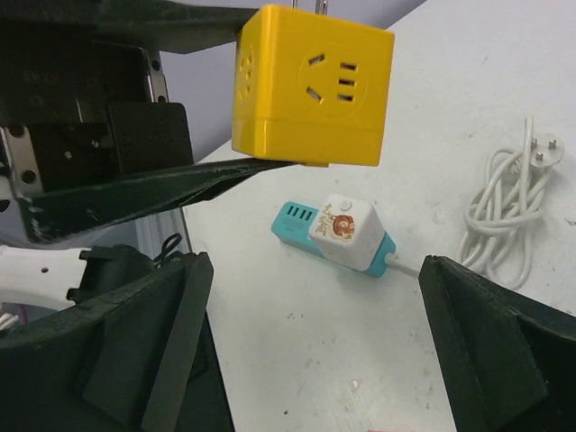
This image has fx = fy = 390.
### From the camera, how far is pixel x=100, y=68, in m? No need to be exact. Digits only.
0.21

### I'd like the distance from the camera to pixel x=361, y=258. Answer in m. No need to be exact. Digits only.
0.40

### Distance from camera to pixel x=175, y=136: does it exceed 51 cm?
No

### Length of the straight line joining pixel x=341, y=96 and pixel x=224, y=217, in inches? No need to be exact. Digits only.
19

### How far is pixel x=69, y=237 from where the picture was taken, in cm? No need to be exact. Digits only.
18

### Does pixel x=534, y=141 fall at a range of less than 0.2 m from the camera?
No

